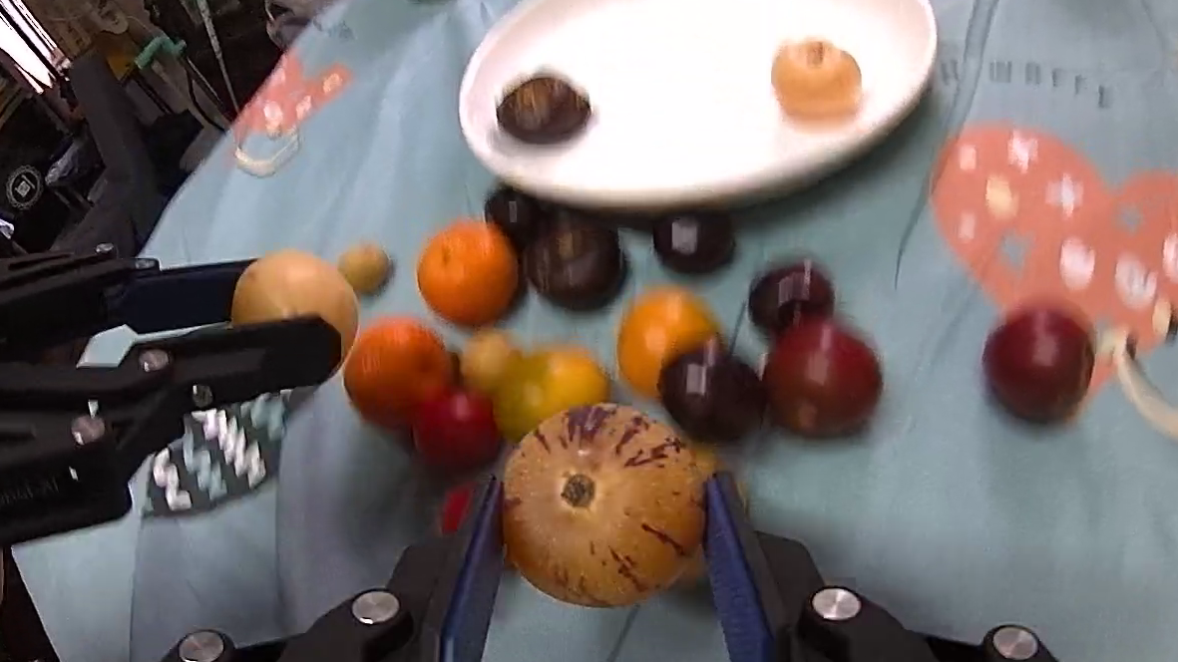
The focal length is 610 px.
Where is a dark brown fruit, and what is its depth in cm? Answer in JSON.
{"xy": [547, 109], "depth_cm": 28.8}
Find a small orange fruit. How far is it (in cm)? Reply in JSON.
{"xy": [469, 262], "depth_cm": 24.9}
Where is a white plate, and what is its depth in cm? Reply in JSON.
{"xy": [668, 32], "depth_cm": 33.7}
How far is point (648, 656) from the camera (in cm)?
17.6
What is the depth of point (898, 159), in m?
0.243
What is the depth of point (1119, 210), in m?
0.192
